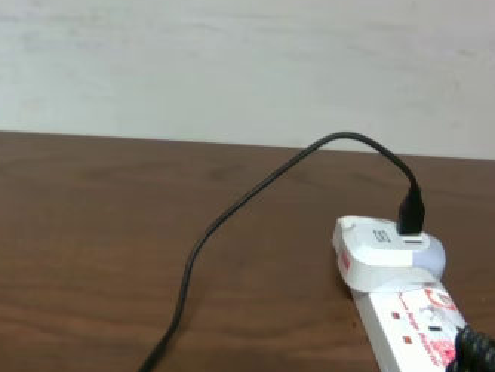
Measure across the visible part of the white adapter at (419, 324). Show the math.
Actual span ≈ 6.6 cm
Endpoints: (371, 344), (457, 309)
Apparent span = sqrt((457 - 371)^2 + (344 - 309)^2) = 93 px
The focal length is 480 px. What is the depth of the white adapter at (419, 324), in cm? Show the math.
Depth = focal length * actual span / apparent span = 480 * 6.6 / 93 = 34.1 cm
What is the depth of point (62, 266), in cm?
38.9
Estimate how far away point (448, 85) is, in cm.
56.7
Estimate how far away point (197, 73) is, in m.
0.568
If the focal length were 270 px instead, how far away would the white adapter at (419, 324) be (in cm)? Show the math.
Depth = focal length * actual span / apparent span = 270 * 6.6 / 93 = 19.2 cm
